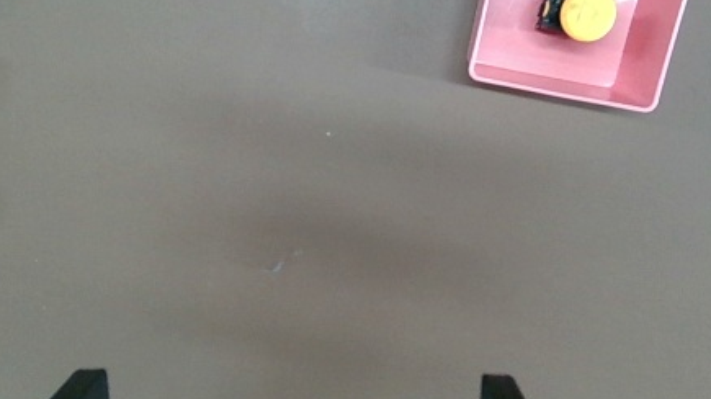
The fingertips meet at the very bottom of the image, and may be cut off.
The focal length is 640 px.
Input: What advance is still needed to bring the fingertips level with the yellow cap near (587, 13)?
(A) 298 mm
(B) 623 mm
Output: (A)
Input: Does the yellow cap near (587, 13) lie left or right of the jaws?
(A) right
(B) left
Output: (A)
Input: wrist cam: the yellow cap near (587, 13) above or below the jaws' center line, how far
(A) up: 129 mm
(B) down: 129 mm
Output: (A)
